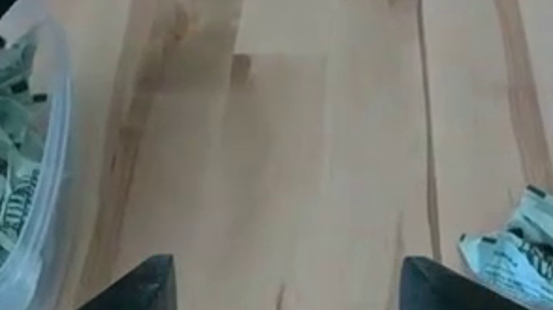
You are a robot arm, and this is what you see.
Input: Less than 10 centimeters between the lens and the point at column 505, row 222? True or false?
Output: False.
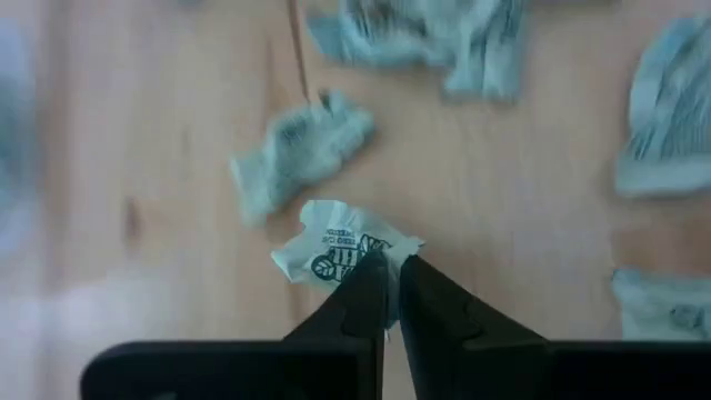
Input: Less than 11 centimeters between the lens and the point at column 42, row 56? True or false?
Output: False.
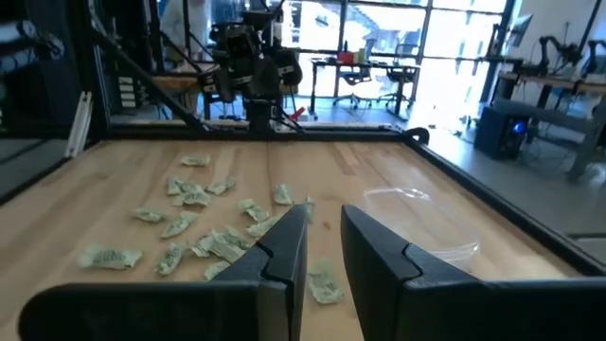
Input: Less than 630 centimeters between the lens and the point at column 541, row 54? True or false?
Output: True.
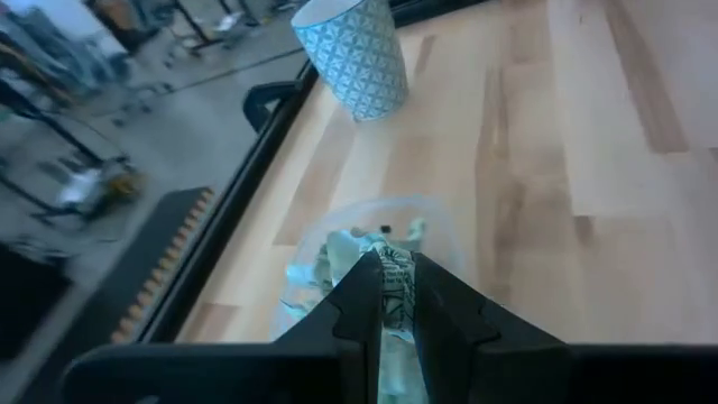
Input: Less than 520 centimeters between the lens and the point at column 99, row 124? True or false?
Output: True.
